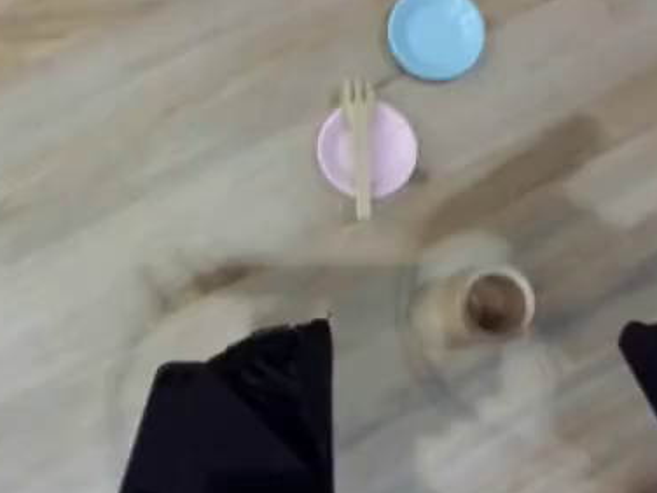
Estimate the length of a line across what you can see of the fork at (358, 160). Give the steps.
Actual span ≈ 11.5 cm
Opposite edges: (358, 79), (358, 217)
Span in the image = 217 − 79 = 138 px
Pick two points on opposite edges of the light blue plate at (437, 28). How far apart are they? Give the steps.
Actual span ≈ 7.8 cm
Opposite edges: (388, 32), (484, 32)
Span in the image = 484 − 388 = 96 px
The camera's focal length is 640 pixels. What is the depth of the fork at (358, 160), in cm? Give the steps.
Depth = focal length × actual span / span in the image = 640 × 11.5 / 138 = 53.3 cm
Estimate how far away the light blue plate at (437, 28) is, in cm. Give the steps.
Depth = focal length × actual span / span in the image = 640 × 7.8 / 96 = 52.0 cm
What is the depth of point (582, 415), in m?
0.513
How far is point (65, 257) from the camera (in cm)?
48.6
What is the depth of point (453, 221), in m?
0.513
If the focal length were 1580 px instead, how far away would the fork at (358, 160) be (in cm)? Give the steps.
Depth = focal length × actual span / span in the image = 1580 × 11.5 / 138 = 131.7 cm
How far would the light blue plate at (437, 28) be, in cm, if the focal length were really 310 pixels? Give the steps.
Depth = focal length × actual span / span in the image = 310 × 7.8 / 96 = 25.2 cm
